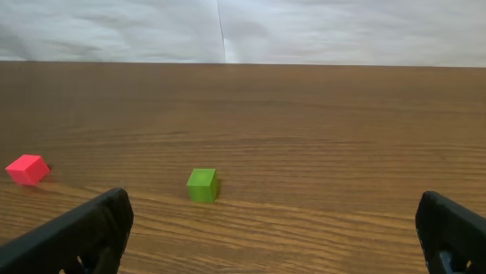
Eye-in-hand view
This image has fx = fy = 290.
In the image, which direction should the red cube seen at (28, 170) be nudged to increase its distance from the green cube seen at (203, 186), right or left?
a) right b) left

b) left

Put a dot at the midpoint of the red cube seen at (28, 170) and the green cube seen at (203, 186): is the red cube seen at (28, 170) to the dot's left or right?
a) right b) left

b) left

